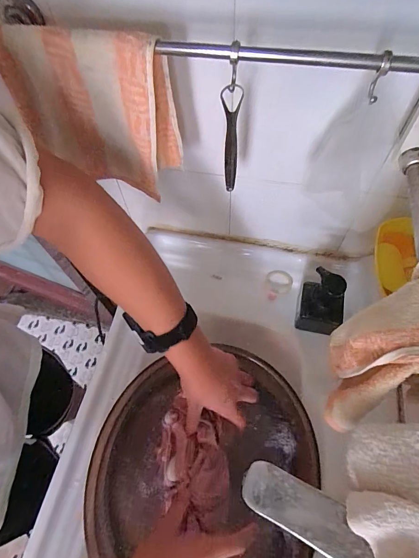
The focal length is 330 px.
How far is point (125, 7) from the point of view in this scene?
32.6cm

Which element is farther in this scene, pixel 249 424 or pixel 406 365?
pixel 249 424

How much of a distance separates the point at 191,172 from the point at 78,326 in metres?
1.031

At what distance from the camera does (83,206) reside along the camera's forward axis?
314 mm

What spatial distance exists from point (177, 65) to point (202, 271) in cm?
37.8

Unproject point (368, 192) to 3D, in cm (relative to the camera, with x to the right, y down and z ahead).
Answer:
(22.6, -12.4, 46.6)

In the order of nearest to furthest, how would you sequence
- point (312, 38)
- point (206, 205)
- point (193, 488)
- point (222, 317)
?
point (312, 38) < point (193, 488) < point (206, 205) < point (222, 317)

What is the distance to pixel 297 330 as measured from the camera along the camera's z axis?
59.2 cm

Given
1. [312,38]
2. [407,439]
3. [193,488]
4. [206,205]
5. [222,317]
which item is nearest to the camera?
[407,439]

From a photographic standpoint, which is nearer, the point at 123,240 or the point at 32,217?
the point at 32,217

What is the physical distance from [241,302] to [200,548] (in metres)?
0.359

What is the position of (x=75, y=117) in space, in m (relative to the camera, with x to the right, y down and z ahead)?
(-0.152, -0.183, 0.360)

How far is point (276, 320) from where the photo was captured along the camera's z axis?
2.007ft

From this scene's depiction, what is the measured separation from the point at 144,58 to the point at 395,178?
344 millimetres

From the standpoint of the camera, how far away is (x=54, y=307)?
137.1 centimetres

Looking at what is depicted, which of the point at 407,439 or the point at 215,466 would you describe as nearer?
the point at 407,439

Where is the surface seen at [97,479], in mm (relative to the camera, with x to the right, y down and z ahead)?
(-152, 268, 464)

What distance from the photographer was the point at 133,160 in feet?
1.285

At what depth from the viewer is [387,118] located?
1.129ft

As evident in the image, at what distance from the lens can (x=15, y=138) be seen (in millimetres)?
244

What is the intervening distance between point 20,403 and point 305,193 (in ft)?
1.820

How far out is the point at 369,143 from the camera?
0.381m

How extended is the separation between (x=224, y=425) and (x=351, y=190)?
0.397 m
